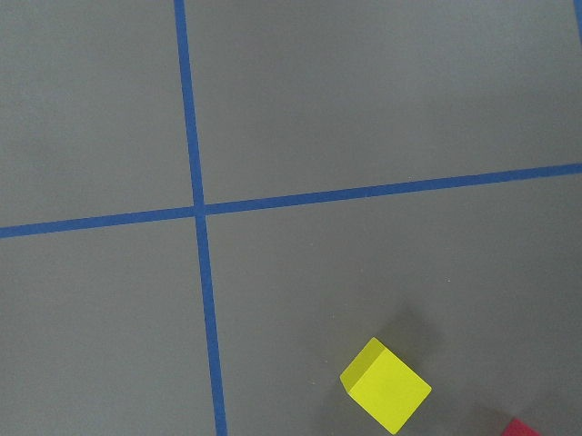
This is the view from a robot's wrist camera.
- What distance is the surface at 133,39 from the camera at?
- ~0.414 meters
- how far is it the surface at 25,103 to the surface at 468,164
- ~0.435 meters
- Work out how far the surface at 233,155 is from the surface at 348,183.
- ~0.115 meters
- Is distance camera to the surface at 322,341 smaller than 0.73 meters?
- Yes
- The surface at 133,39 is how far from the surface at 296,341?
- ~0.333 meters
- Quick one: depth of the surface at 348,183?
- ~0.408 meters
